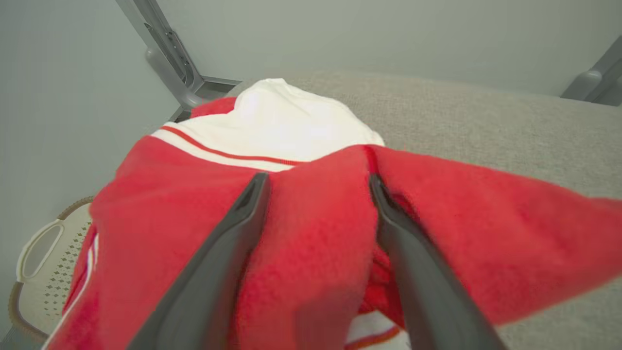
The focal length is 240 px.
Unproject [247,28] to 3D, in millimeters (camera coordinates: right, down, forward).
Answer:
(-151, -335, 568)

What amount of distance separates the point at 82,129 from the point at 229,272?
59.2 cm

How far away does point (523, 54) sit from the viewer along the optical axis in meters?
0.42

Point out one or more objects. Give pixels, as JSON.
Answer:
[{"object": "pale perforated basket", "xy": [44, 272]}, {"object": "garment", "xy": [170, 209]}]

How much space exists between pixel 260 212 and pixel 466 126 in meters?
0.19

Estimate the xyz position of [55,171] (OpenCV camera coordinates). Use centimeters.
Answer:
(-48.7, 0.8, 43.0)

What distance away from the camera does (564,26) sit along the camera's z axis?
0.36 meters

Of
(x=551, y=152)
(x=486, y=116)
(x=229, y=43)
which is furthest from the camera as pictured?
(x=229, y=43)

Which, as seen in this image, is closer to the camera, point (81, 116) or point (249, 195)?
point (249, 195)

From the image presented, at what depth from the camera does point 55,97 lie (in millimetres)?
403

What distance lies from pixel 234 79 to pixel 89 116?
1.234 feet

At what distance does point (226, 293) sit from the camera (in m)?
0.07

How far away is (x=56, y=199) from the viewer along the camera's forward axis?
0.44 metres

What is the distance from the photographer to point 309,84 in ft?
0.84

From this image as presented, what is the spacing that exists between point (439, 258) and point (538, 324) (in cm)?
11.1

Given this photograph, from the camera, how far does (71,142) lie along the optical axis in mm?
446

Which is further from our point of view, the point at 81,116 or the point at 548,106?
the point at 81,116

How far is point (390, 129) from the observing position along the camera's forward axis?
0.658ft
